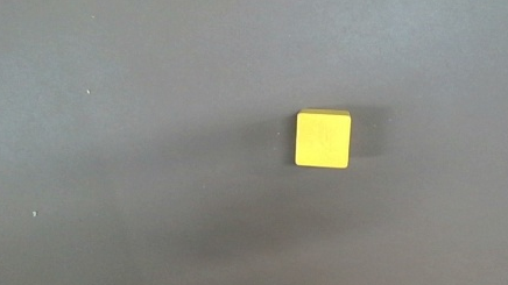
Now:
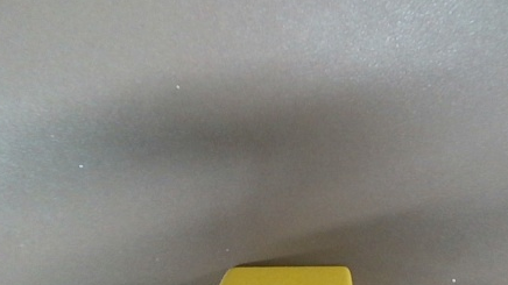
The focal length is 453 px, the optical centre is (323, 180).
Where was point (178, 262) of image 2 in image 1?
[284, 103]
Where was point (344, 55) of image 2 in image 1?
[355, 24]
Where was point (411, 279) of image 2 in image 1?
[376, 116]
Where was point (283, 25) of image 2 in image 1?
[333, 11]
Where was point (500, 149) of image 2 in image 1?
[413, 64]
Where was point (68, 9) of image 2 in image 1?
[254, 0]
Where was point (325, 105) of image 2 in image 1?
[347, 43]
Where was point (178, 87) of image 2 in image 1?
[292, 32]
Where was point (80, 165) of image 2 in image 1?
[250, 61]
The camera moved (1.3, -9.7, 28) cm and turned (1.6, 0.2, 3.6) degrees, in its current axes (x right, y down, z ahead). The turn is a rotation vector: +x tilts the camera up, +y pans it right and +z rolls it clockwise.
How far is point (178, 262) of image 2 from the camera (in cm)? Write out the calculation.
Same point in image 1: (284, 103)
Lens distortion: small
Without the rotation = (284, 103) rotated by (-1.6, -0.2, -3.6) degrees = (278, 119)
Shift in y = 119 − 262 = -143 px
Pixels from centre = 119 − 180 = -61 px
Depth = (focal length × move down − pixels from centre × move ahead) ÷ shift = (453 × (-9.7) − (-61) × 28) ÷ (-143) = (-4394.1 − (-1708)) ÷ (-143) = -2686.1 ÷ (-143) = 18.8 cm
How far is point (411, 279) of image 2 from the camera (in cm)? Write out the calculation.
Same point in image 1: (376, 116)
Lens distortion: small
Without the rotation = (376, 116) rotated by (-1.6, -0.2, -3.6) degrees = (370, 126)
Shift in y = 126 − 279 = -153 px
Pixels from centre = 126 − 180 = -54 px
Depth = (focal length × move down − pixels from centre × move ahead) ÷ shift = (453 × (-9.7) − (-54) × 28) ÷ (-153) = (-4394.1 − (-1512)) ÷ (-153) = -2882.1 ÷ (-153) = 18.8 cm
